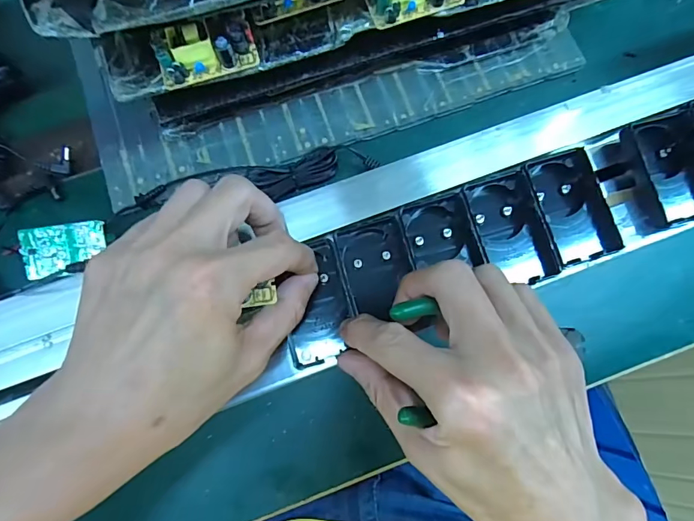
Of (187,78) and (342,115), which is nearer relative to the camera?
(187,78)

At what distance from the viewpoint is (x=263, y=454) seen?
31.7 centimetres

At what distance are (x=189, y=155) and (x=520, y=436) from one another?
30.2cm

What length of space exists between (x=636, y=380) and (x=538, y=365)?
1.380 ft

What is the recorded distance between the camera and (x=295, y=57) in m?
0.289

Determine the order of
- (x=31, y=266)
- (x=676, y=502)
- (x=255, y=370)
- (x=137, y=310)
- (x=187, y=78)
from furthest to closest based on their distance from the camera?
(x=676, y=502)
(x=31, y=266)
(x=187, y=78)
(x=255, y=370)
(x=137, y=310)

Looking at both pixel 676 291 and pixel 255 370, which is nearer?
pixel 255 370

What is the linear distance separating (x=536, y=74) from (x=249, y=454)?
14.73 inches

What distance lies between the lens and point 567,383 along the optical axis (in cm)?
19.8

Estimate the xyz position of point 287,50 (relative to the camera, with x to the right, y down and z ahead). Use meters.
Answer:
(-0.040, -0.143, 0.290)

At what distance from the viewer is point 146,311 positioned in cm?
17.8

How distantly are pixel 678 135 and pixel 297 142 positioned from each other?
0.267 m

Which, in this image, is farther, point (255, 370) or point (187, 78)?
point (187, 78)

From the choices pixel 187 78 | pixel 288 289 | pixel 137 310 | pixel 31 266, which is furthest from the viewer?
pixel 31 266

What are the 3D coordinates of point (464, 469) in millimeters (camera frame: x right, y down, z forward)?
(51, 91, 186)

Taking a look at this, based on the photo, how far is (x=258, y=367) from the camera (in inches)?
8.65

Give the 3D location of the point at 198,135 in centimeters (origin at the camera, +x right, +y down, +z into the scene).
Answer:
(-12.0, -10.0, 34.4)

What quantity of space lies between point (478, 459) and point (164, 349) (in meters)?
0.138

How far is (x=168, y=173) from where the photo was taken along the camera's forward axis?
0.339 meters

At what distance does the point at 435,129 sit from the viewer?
1.161ft

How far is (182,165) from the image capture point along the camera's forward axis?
0.341 metres

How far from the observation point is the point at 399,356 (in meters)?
0.197

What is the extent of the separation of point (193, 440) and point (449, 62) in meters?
0.357
